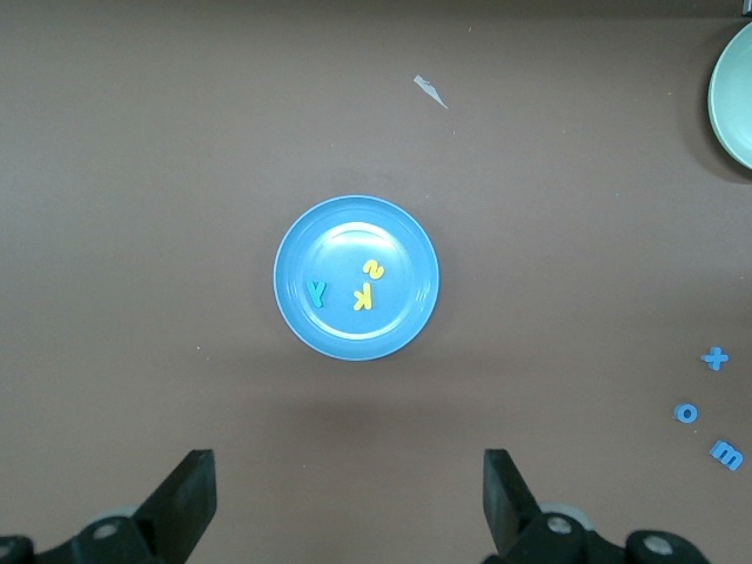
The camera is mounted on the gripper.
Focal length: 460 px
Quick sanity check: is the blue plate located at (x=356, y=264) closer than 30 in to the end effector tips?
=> Yes
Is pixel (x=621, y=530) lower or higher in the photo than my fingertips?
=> Lower
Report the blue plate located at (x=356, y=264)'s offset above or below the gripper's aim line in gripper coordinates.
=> 2.1 in up
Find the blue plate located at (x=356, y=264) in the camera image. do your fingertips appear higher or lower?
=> Lower
